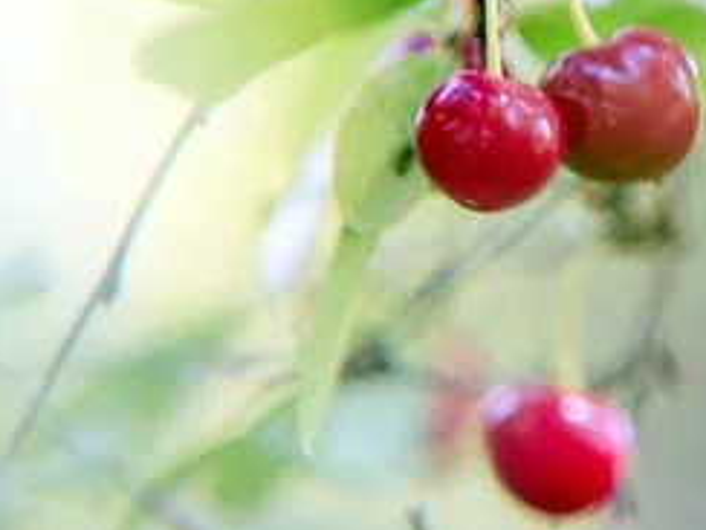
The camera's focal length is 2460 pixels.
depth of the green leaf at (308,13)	6 inches.
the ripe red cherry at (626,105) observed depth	7 inches.
